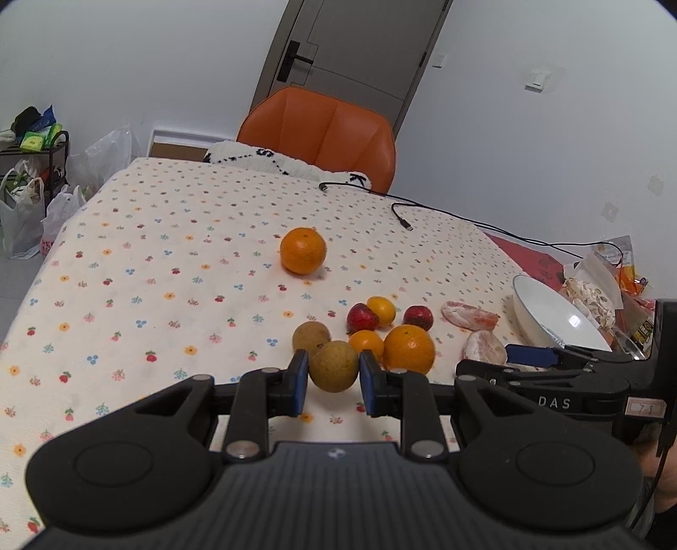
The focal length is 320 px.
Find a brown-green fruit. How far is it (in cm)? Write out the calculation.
Position in the image: (334, 365)
Endpoints: (317, 386), (353, 349)
Size in the image = sqrt((353 - 317)**2 + (386 - 349)**2) = 52 px
Real size ~ 2.5 cm
Distance = focal length * real size / size in the image = 320 * 2.5 / 52 = 15.4 cm
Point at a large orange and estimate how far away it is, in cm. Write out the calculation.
Position in the image: (301, 247)
Endpoints: (279, 251), (326, 251)
Size in the image = 326 - 279 = 47 px
Real size ~ 4.0 cm
Distance = focal length * real size / size in the image = 320 * 4.0 / 47 = 27.2 cm
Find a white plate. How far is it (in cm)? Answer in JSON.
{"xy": [546, 317], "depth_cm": 39.5}
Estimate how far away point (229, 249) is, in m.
0.278
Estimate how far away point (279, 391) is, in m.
0.101
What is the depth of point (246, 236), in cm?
30.8
